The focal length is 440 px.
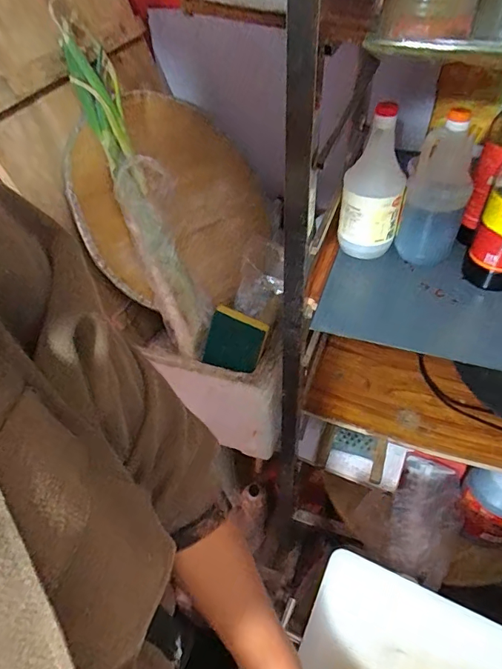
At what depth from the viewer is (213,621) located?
0.396 meters

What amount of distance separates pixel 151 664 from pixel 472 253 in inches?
23.45

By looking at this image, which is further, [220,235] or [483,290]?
[220,235]

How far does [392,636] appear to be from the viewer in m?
0.518

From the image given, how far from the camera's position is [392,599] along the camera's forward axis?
540 millimetres

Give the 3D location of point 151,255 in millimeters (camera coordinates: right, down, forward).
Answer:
(-174, -139, 776)

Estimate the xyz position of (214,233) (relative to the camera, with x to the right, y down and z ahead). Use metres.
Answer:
(-0.076, -0.212, 0.924)

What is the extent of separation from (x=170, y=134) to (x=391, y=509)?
3.077 ft

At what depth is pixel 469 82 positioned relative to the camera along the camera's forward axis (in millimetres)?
806

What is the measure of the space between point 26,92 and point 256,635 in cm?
76.3

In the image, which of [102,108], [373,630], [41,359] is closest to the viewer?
[41,359]

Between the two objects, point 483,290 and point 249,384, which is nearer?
point 483,290

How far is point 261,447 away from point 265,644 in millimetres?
486

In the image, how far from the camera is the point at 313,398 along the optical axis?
90.8 cm

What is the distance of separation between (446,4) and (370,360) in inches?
24.94

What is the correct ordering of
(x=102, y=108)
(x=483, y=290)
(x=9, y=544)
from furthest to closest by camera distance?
(x=102, y=108), (x=483, y=290), (x=9, y=544)

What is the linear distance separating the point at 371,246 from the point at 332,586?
0.466 m

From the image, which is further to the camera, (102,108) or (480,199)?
(102,108)

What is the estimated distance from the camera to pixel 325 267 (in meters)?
0.732

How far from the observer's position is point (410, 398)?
2.983 feet

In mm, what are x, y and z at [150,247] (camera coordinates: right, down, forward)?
(-174, -152, 771)

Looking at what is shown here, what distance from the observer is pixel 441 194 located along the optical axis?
1.969 feet

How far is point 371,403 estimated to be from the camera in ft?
2.975
